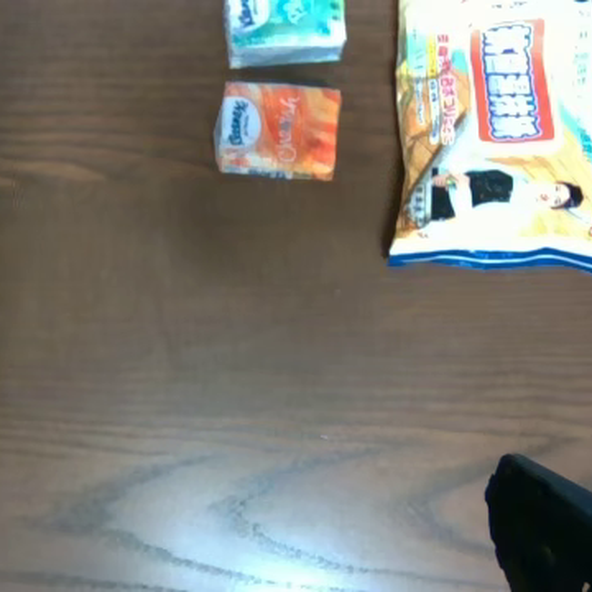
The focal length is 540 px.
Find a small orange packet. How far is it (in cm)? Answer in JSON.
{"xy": [278, 117], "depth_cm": 32.8}
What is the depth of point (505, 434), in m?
0.326
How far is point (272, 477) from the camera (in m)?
0.330
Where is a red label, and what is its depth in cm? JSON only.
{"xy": [515, 120], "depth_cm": 31.0}
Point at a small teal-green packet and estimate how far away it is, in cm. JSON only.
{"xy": [282, 32], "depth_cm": 33.3}
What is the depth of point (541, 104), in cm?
31.2
